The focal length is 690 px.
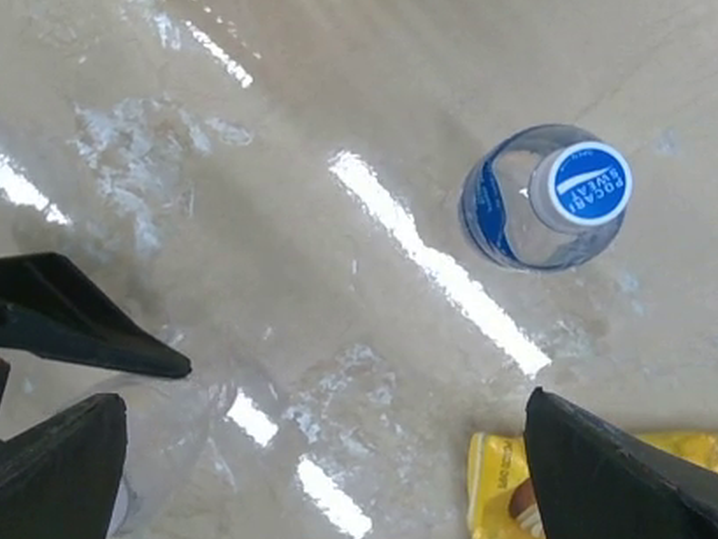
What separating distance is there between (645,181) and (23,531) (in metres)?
0.441

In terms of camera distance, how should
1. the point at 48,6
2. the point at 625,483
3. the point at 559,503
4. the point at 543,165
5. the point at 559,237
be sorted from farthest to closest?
the point at 48,6 → the point at 559,237 → the point at 543,165 → the point at 559,503 → the point at 625,483

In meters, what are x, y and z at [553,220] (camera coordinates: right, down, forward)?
(0.070, -0.017, 0.255)

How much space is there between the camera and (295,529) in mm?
466

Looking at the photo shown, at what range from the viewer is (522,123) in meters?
0.454

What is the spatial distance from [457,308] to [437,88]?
0.465 ft

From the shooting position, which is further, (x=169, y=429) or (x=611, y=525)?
(x=169, y=429)

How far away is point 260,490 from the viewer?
464 millimetres

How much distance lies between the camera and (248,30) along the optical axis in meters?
0.447

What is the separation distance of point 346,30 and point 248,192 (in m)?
0.120

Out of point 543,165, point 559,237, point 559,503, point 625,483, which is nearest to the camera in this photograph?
point 625,483

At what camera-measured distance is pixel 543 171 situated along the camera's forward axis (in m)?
0.254

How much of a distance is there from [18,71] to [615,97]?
384 mm

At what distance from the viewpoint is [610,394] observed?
1.525 ft

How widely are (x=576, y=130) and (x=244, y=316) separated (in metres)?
0.249

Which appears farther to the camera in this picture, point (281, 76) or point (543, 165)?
point (281, 76)

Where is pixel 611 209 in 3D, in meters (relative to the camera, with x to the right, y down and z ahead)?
(0.088, -0.021, 0.247)

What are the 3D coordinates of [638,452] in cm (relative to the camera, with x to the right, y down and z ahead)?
(4.2, 2.7, 10.3)

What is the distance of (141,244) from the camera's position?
453 mm

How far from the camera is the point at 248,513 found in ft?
1.524

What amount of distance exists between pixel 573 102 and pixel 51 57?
0.336 metres

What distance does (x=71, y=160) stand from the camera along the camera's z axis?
44.9 centimetres

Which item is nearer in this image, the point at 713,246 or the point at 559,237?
the point at 559,237
